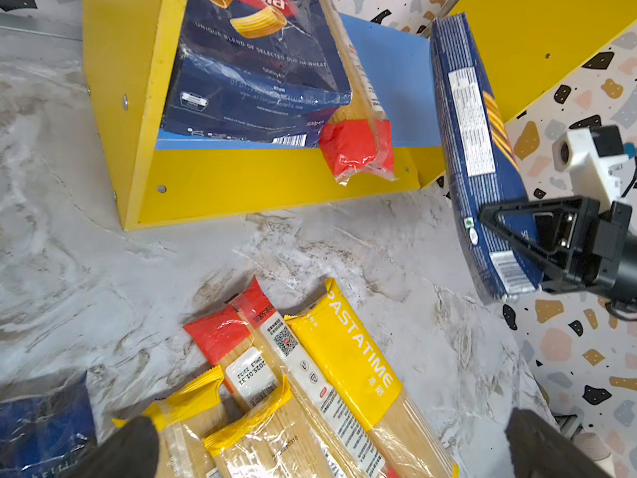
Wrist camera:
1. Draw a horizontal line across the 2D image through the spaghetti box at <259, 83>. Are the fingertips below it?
yes
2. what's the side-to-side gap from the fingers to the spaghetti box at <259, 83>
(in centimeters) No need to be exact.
left 5cm
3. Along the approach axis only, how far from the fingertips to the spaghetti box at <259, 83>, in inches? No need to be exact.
8in
